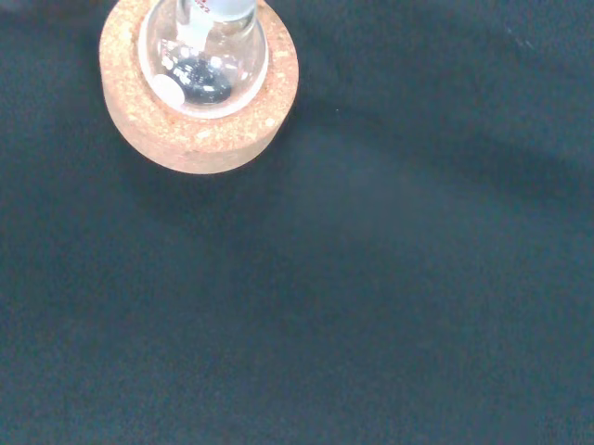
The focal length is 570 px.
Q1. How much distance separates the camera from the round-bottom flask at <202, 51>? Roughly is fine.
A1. 21 cm

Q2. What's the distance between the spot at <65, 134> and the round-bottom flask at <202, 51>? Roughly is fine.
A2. 7 cm

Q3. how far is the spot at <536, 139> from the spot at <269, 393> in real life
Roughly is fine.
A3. 19 cm

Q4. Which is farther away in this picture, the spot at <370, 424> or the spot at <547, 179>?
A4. the spot at <547, 179>

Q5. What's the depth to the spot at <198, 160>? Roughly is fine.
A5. 23 cm

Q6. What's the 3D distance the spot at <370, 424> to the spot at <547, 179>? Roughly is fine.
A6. 15 cm

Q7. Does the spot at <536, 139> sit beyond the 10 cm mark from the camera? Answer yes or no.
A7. yes

